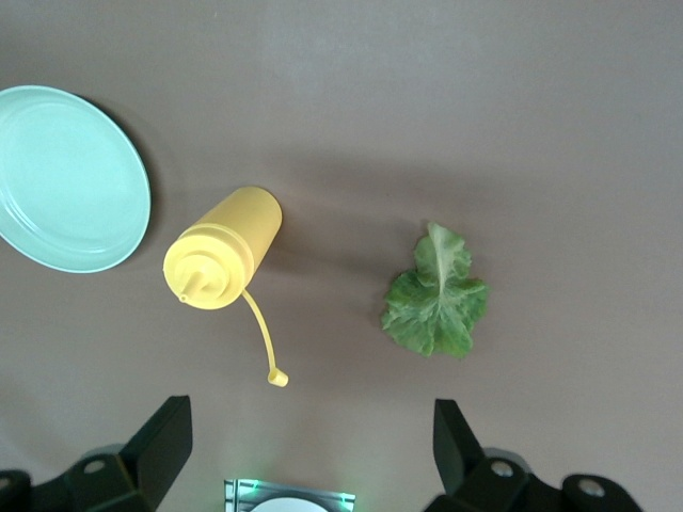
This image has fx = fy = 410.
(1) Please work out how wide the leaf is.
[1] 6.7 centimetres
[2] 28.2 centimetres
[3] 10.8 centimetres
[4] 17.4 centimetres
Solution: [3] 10.8 centimetres
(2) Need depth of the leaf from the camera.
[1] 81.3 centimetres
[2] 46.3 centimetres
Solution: [2] 46.3 centimetres
